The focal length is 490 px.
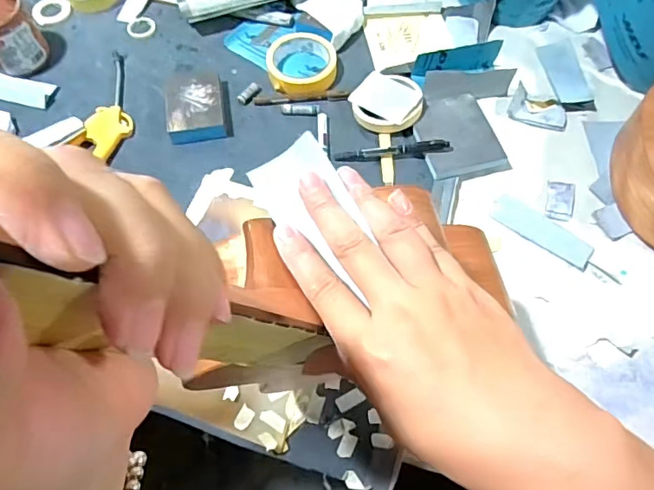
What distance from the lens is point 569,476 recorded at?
16.1 cm

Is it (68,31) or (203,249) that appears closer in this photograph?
(203,249)

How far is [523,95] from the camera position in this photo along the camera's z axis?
668 mm

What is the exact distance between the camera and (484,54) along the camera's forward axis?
679mm

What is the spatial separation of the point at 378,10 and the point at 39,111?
492 millimetres

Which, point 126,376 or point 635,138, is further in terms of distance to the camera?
point 635,138

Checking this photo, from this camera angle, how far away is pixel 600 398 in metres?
0.502

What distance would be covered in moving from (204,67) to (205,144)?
129 mm

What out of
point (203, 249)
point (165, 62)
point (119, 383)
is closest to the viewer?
point (203, 249)

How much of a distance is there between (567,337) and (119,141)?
1.936ft

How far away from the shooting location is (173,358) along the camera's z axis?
0.388 feet

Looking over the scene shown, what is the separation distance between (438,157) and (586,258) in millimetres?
213

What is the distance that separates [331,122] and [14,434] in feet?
1.936

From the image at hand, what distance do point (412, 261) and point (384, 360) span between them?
4.7cm

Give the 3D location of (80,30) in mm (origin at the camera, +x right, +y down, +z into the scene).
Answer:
(-356, -310, 732)

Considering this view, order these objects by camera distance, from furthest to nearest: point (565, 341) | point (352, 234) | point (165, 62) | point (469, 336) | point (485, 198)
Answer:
1. point (165, 62)
2. point (485, 198)
3. point (565, 341)
4. point (352, 234)
5. point (469, 336)

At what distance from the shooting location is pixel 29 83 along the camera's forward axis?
0.671 metres

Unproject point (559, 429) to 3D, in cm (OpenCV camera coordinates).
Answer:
(8.2, 6.5, 16.7)

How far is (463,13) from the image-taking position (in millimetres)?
739

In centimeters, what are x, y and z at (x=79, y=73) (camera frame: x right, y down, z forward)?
(-33.9, -23.6, 69.4)

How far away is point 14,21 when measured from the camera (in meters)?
0.642

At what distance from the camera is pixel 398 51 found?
0.711 metres

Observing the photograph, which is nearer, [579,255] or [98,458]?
[98,458]
